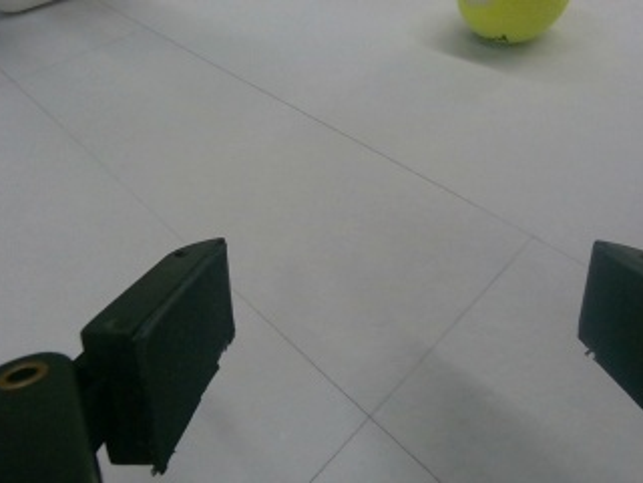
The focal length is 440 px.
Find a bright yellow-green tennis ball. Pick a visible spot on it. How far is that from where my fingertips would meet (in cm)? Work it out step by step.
Where the fingertips would meet: at (399, 266), depth ≈ 11.2 cm
Bright yellow-green tennis ball: at (509, 21), depth ≈ 24.0 cm
Ahead = object depth − fingertip depth = 24.0 − 11.2 = 12.8 cm
Right of the fingertips ≈ 7.1 cm
Down from the fingertips ≈ -12.8 cm
Straight-line distance = √(ahead² + right² + down²) = √(12.8² + 7.1² + (-12.8)²) = 19.4 cm
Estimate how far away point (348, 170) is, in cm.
20.2
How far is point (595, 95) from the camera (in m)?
0.23
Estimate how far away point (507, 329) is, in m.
0.14
